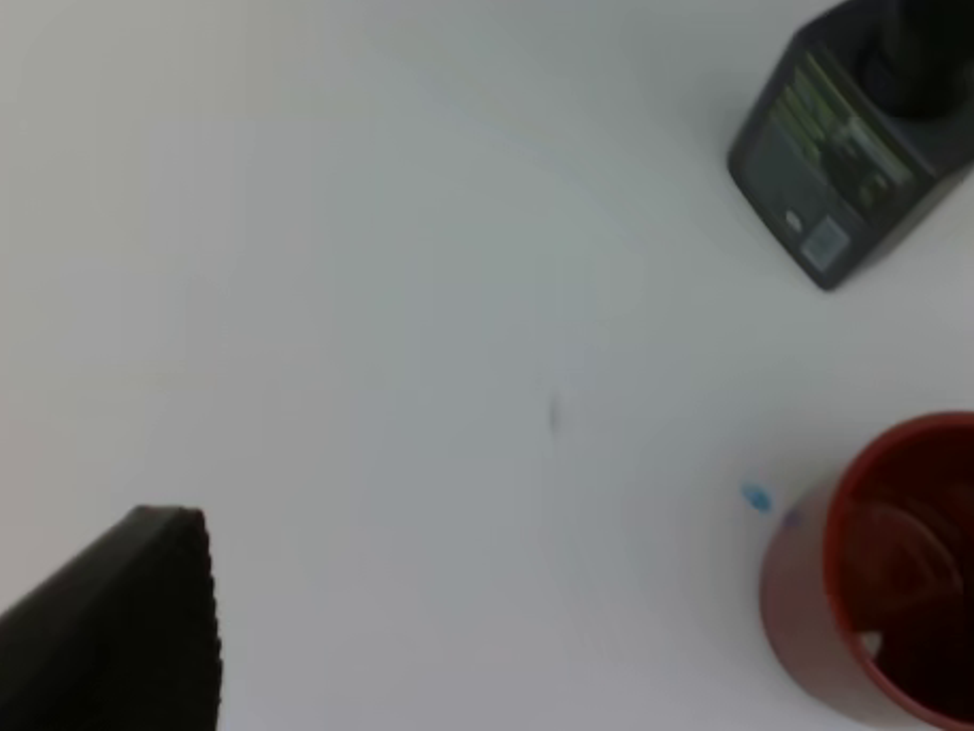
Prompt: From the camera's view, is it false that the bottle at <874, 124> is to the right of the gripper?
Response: No.

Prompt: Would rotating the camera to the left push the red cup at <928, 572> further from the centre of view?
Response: Yes.

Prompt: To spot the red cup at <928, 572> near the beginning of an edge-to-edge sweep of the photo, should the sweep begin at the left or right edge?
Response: Right.

